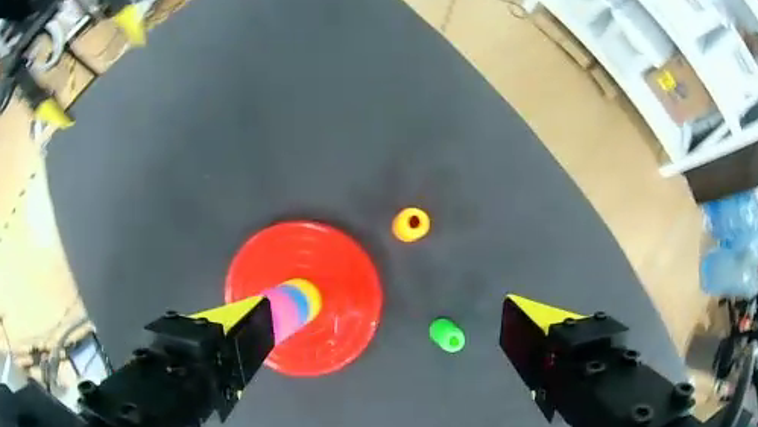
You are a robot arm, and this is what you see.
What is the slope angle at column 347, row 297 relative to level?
2°.
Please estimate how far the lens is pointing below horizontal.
81°.
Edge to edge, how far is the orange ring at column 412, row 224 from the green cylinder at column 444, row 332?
8.8 cm.
